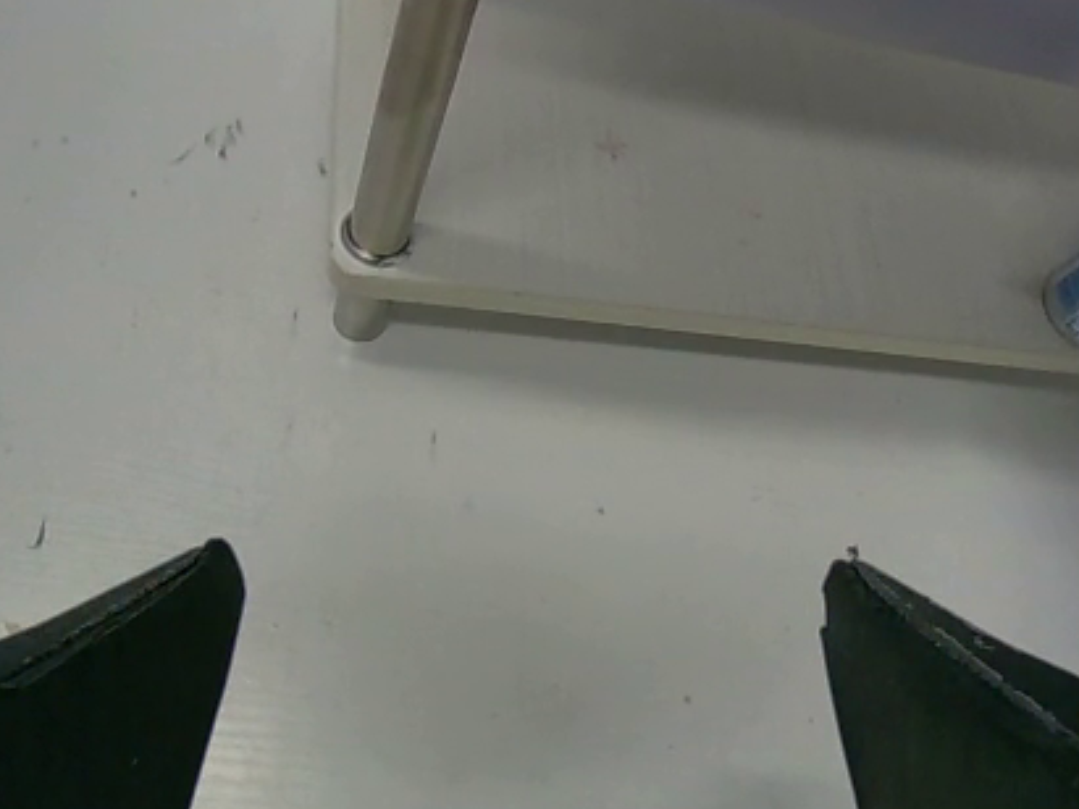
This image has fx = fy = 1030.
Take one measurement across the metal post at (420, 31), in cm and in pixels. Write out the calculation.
Real size ≈ 2.2 cm
Edges: (397, 25), (463, 44)
Size in the image = √((463 − 397)² + (44 − 25)²) = 69 px
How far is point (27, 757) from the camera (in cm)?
9.2
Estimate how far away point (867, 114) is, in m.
0.557
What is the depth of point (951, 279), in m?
0.524
